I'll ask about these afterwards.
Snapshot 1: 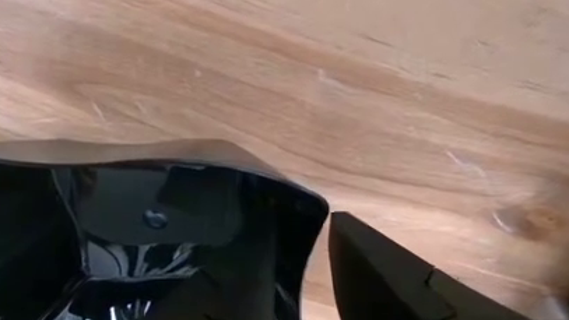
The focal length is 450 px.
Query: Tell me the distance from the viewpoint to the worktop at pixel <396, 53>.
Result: roughly 108 millimetres
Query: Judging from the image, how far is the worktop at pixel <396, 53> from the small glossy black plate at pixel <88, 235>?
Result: roughly 86 millimetres
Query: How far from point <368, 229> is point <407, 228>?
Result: roughly 49 millimetres
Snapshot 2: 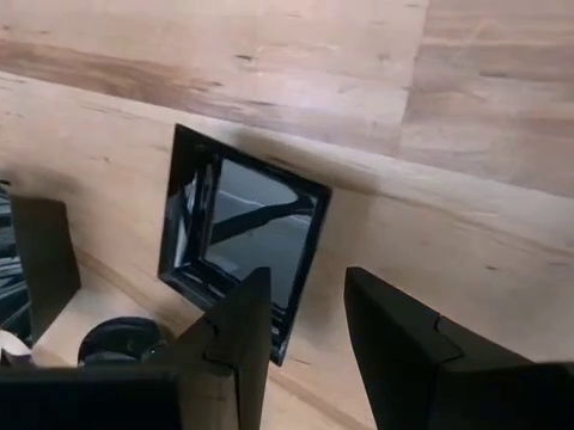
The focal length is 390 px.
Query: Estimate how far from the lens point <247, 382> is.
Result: roughly 66 millimetres
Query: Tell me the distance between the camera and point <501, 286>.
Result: roughly 97 millimetres
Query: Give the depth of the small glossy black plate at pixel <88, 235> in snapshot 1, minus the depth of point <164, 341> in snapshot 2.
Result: -40 millimetres
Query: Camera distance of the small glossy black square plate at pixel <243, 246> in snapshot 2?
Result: roughly 135 millimetres
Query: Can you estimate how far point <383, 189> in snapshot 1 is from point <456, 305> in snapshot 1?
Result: roughly 68 millimetres
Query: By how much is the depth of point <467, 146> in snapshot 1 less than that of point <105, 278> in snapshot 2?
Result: 83 millimetres
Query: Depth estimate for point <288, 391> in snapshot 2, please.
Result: roughly 145 millimetres
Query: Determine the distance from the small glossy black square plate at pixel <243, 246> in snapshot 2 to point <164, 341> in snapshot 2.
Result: roughly 52 millimetres
